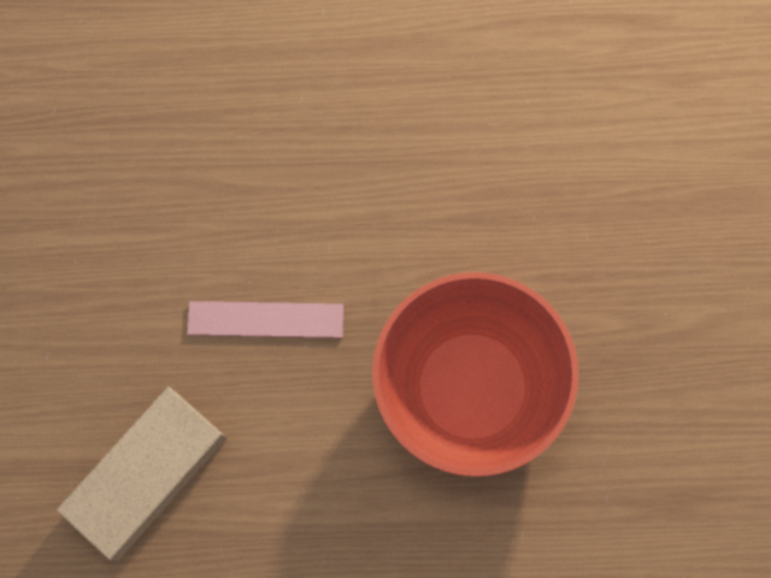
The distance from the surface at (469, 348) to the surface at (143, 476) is 0.22 m.
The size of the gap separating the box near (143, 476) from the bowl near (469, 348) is 0.10 m.
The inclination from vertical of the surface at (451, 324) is 37°.
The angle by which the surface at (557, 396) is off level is 70°.
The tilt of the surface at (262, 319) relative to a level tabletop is 0°.
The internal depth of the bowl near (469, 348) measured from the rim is 0.06 m.
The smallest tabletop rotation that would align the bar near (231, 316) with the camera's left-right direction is 2°.
